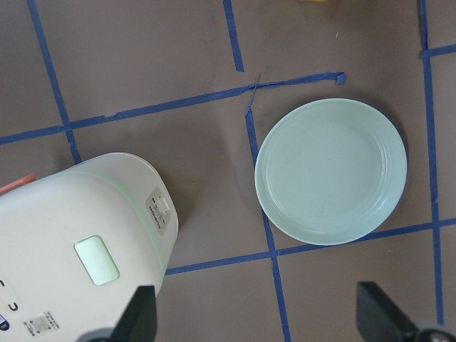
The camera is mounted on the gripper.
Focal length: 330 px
Prompt: Right or left: which way to slide the gripper toward the pale green rectangular button located at (92, 252)?
Response: Left.

Prompt: Question for the scene: gripper goes 30 centimeters ahead in its facing direction — is the pale green rectangular button located at (92, 252) still beyond it? Reply YES or NO.
Response: NO.

